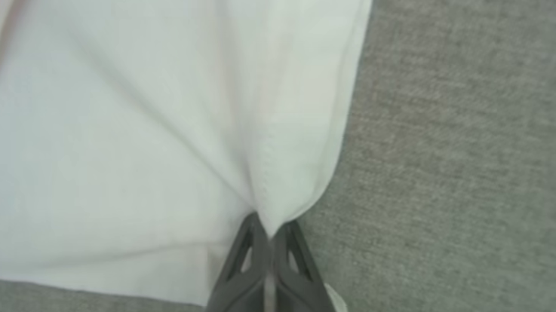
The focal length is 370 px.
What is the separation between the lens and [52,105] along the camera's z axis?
101mm

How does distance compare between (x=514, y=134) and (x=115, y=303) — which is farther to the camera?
(x=115, y=303)

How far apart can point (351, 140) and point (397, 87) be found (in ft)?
0.05

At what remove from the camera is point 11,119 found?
0.335 ft

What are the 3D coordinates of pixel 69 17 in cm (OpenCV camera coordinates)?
(-5.4, -3.5, 9.4)

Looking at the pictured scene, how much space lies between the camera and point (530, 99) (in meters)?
0.08

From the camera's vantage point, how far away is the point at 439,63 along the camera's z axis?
8.2 cm

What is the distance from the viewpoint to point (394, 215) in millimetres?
89

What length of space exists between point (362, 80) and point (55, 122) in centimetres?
8.3

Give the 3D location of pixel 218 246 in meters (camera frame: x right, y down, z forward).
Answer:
(-0.016, 0.025, 0.099)

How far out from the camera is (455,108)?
0.271 feet

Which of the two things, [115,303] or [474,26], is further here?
[115,303]

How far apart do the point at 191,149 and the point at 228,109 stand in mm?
14

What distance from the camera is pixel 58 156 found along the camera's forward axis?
102 mm

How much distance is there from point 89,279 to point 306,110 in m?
0.08

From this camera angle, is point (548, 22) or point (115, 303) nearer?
point (548, 22)

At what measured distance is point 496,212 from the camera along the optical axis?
86 millimetres

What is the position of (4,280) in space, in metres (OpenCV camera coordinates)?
(-0.090, 0.041, 0.112)

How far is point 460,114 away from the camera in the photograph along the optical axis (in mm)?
83
